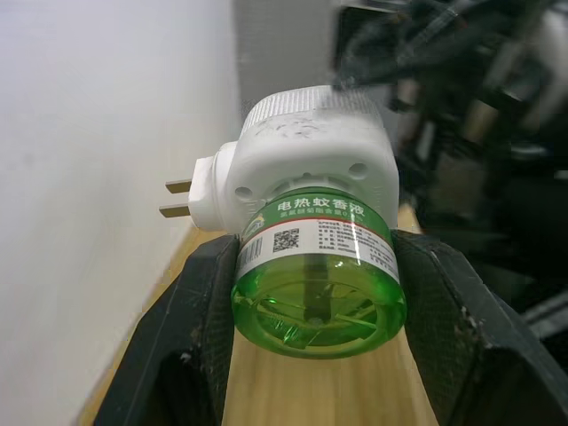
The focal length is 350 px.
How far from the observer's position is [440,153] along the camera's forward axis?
159 mm

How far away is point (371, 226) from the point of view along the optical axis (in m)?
0.08

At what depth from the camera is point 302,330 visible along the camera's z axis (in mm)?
81

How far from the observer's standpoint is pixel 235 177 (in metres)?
0.10

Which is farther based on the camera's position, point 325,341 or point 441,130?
point 441,130

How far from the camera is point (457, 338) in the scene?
6.1 cm

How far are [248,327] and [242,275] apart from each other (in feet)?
0.04

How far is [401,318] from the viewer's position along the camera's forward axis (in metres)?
0.08

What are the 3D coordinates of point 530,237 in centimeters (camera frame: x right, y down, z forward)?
(59.7, 6.8, 82.8)

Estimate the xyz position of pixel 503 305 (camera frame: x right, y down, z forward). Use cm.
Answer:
(3.9, 1.7, 6.1)

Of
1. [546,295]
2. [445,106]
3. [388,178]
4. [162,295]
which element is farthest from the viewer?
[546,295]

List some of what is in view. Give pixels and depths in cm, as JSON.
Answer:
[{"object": "small white rounded plastic heater", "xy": [306, 154], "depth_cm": 8.9}]

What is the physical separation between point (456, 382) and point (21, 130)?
0.23m

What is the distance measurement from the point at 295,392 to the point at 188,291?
21.0 centimetres

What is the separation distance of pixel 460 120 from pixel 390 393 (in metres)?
0.19

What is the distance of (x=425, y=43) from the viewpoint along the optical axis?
10.5 cm

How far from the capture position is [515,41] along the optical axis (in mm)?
118

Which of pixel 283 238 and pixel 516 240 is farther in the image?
pixel 516 240
